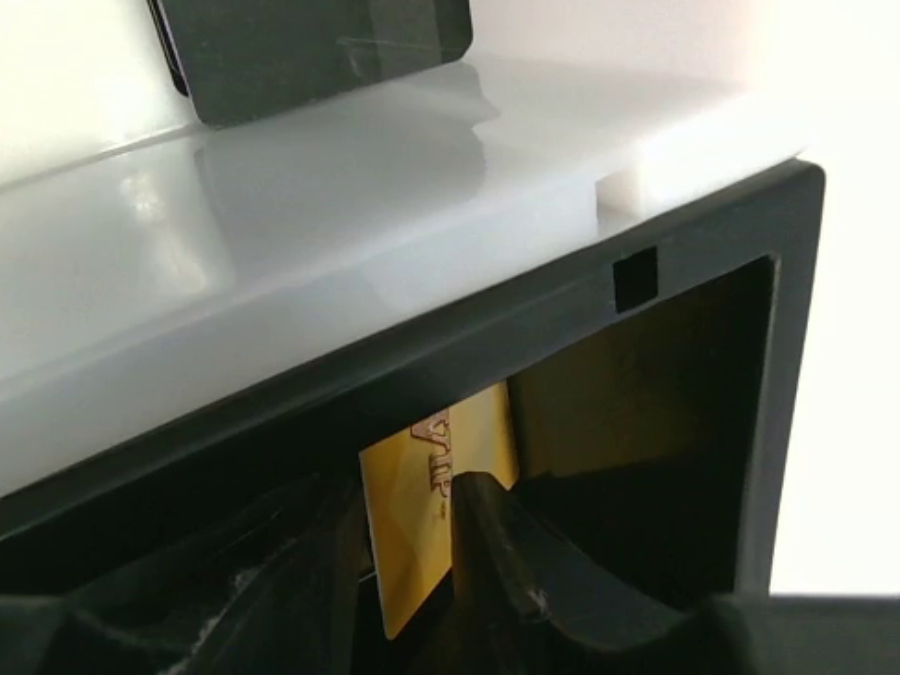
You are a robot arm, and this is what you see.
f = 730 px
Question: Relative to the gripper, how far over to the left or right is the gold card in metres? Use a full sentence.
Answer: I need to move sideways to line up with the gold card, and the move is 0.018 m to the right.

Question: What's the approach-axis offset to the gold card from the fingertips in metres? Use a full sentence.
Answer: Along the gripper's pointing direction, the gold card lies ahead of the fingertips by 0.027 m.

